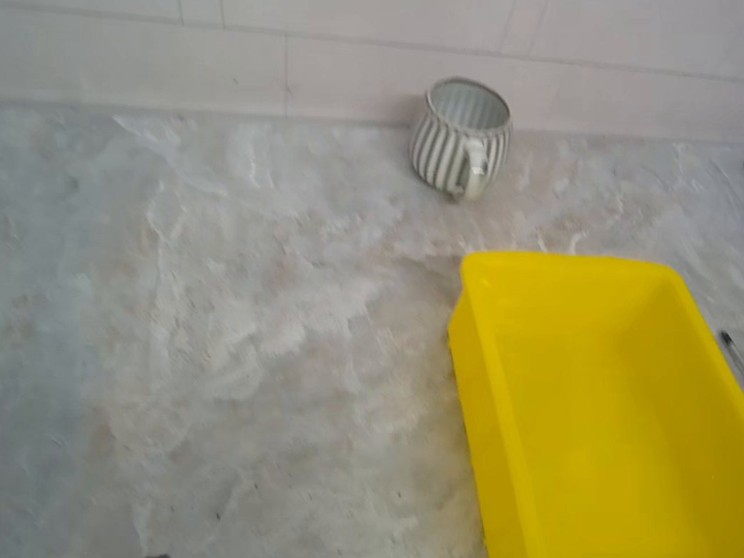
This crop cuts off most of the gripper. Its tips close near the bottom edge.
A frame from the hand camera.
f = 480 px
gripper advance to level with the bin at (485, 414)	160mm
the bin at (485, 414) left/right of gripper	right
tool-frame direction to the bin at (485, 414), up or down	down
